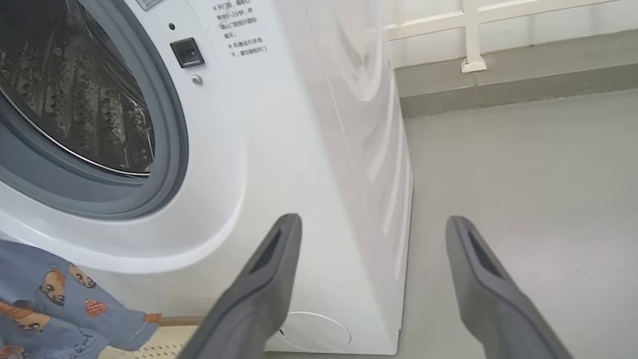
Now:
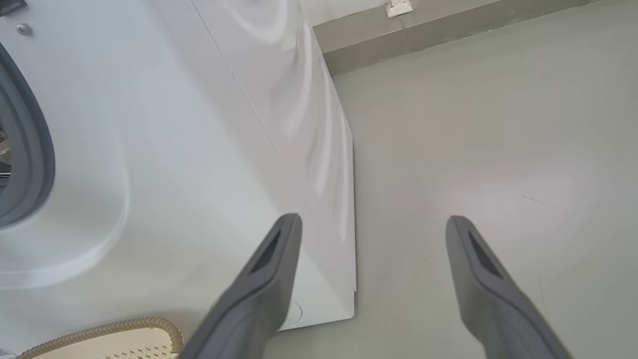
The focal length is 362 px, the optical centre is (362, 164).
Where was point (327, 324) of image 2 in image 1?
[370, 357]
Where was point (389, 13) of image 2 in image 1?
[463, 68]
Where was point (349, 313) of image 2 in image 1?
[392, 350]
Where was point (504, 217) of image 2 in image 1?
[554, 287]
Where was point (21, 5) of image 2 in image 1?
[200, 63]
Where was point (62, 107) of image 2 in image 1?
[206, 138]
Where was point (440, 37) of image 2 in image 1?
[509, 98]
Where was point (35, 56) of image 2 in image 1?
[198, 98]
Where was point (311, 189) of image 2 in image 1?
[379, 231]
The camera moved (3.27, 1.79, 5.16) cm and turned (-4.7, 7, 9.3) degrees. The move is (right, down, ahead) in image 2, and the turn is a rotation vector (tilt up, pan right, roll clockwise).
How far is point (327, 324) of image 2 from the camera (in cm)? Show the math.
In image 1: (370, 357)
Lens distortion: small
Without the rotation = (370, 357) rotated by (4.7, -7, -9.3) degrees = (354, 320)
Parallax in x = 354 - 327 = 27 px
Pixels from centre = 354 - 362 = -8 px
Depth = (focal length * move right - pixels from centre * move ahead) / parallax = (362 * 3.27 - (-8) * 5.16) / 27 = (1183.74 - (-41.28)) / 27 = 1225.02 / 27 = 45.4 cm
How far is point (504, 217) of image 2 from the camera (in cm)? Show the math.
In image 1: (554, 287)
Lens distortion: small
Without the rotation = (554, 287) rotated by (4.7, -7, -9.3) degrees = (511, 222)
Parallax in x = 511 - 504 = 7 px, too small to triangulate
Depth by eye: about 50.0 cm
